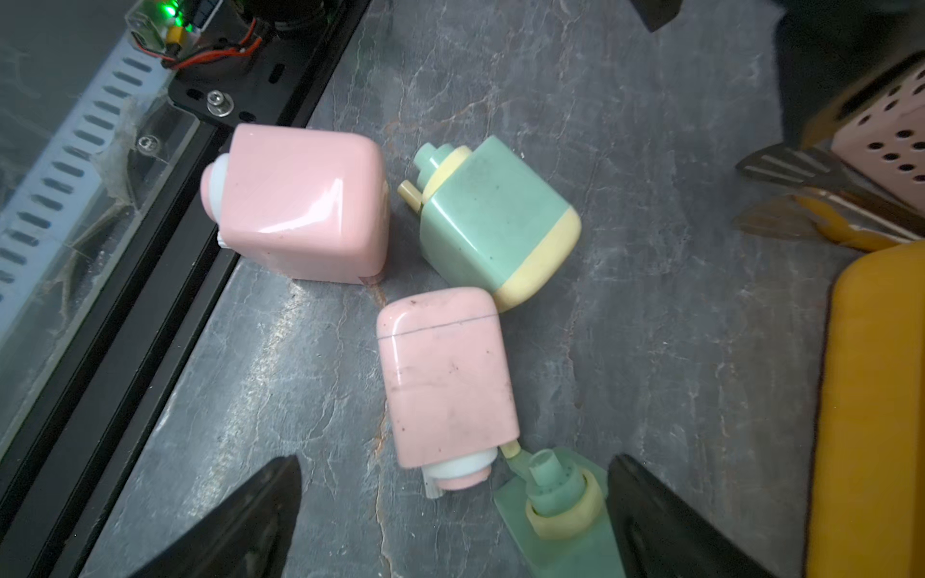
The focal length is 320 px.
Relative to where the hand is now, is the green sharpener near (555, 501) left or right? Tell me briefly. Answer: The green sharpener near (555, 501)? right.
Is moving up or moving down in the wrist cam view what aims the gripper at the green sharpener near (555, 501)? Tell me briefly. Answer: Looks like down.
How far would the fingers have to move in a straight line to touch the pink sharpener near (445, 380)? Tell me briefly. Answer: 1.5 inches in a straight line.
